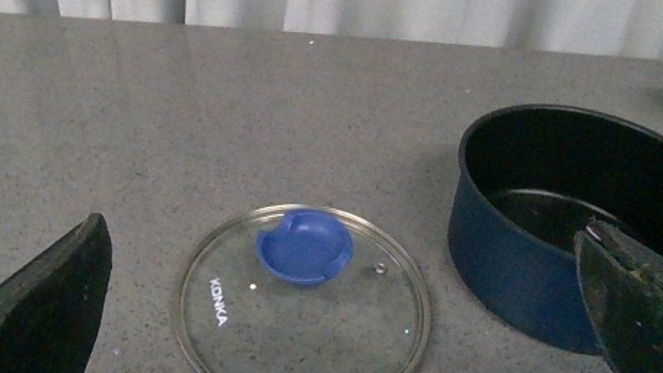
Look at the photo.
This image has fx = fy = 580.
- Closer to the TCP: the lid at <303, 318> or the pot at <545, 169>?
- Pretty sure it's the lid.
